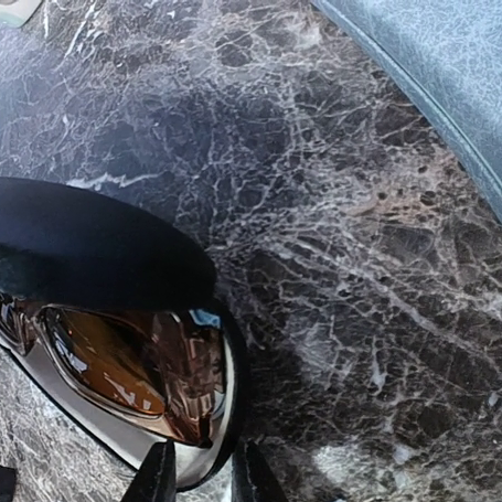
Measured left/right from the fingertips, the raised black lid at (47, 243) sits 1.1 inches to the left.
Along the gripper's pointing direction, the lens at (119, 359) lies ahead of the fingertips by 0.9 inches.
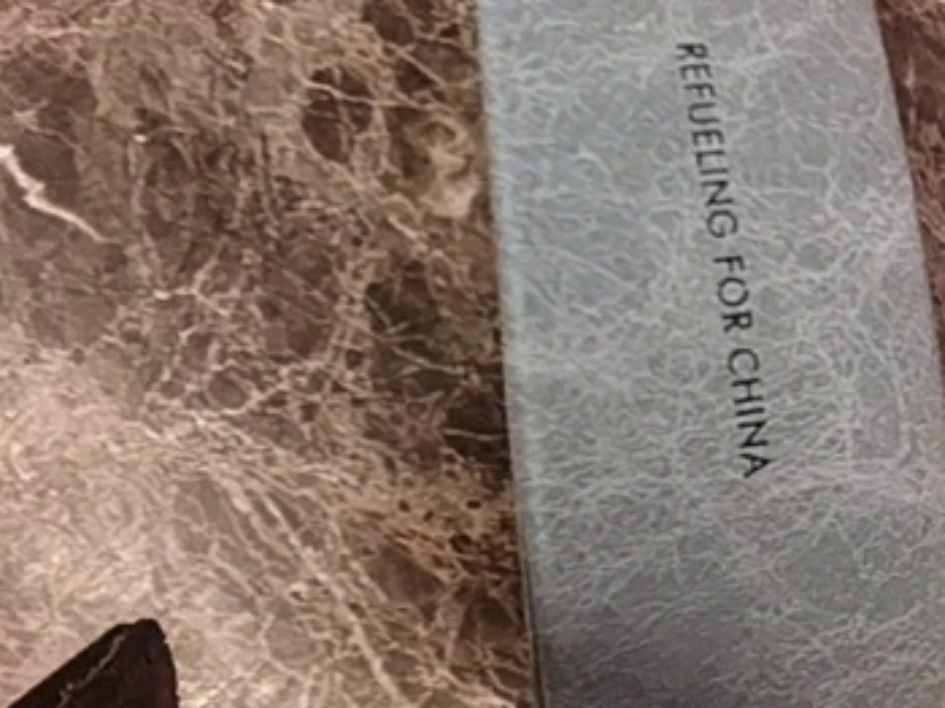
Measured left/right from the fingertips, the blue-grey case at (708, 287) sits 0.8 inches to the right.
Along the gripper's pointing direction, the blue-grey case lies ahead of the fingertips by 2.2 inches.
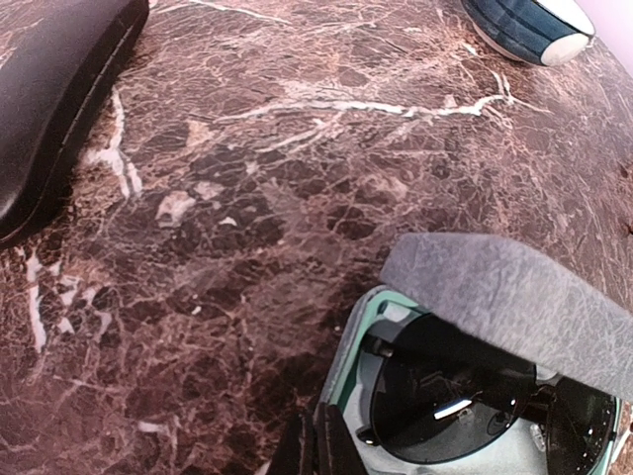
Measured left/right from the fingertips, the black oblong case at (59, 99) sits 3.8 inches to the left.
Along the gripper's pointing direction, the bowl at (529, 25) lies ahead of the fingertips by 5.4 inches.
